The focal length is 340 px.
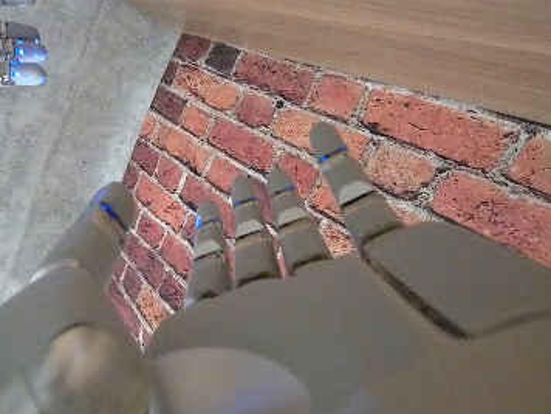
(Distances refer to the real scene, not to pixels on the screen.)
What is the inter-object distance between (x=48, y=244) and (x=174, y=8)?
25.92 inches

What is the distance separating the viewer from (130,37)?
814mm

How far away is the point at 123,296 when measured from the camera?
829 millimetres

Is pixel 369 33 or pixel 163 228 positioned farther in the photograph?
pixel 163 228

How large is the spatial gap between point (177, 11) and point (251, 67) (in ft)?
0.598

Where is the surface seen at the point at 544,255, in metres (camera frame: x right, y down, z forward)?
(0.293, 0.049, 0.465)

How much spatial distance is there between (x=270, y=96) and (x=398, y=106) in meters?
0.230

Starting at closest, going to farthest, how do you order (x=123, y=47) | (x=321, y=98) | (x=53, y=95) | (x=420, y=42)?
(x=420, y=42) < (x=321, y=98) < (x=53, y=95) < (x=123, y=47)

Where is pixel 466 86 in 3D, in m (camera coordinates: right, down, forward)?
(0.217, -0.132, 0.463)

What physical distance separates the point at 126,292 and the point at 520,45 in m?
0.825

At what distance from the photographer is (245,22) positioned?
1.845 feet

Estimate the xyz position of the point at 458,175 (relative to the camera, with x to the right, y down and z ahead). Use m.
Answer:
(0.230, -0.038, 0.511)

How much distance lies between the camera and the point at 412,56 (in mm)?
441

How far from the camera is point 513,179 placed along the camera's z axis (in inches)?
19.16

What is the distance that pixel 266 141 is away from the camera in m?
0.667

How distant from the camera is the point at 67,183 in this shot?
829 millimetres

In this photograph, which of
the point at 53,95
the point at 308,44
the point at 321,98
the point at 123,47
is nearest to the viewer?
the point at 308,44

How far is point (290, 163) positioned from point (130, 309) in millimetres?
522

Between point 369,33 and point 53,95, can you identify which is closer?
point 369,33

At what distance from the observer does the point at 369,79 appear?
0.587m

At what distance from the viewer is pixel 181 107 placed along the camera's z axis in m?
0.791

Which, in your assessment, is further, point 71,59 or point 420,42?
point 71,59

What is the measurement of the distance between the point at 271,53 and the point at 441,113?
0.306 metres
